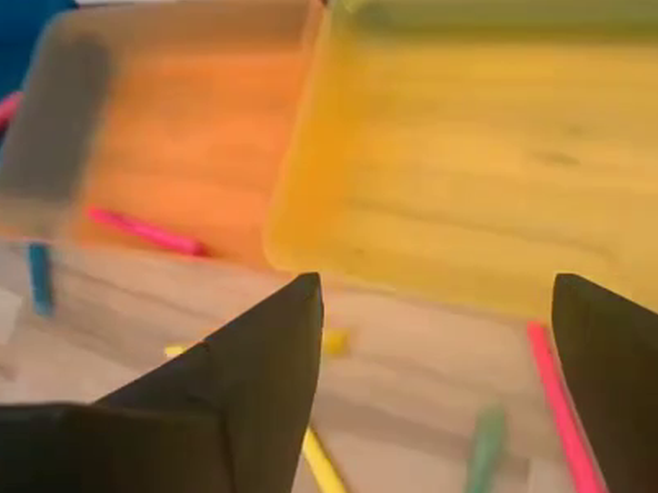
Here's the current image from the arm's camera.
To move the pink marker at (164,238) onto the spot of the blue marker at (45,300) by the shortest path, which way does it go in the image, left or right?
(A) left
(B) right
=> A
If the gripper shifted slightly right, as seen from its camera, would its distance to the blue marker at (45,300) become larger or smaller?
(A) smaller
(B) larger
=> B
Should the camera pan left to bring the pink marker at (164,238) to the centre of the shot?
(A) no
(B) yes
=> B
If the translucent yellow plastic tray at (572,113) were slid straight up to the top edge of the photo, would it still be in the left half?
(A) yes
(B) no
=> B
